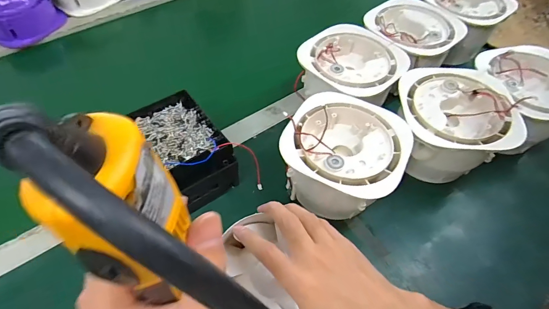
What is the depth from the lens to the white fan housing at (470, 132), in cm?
44.9
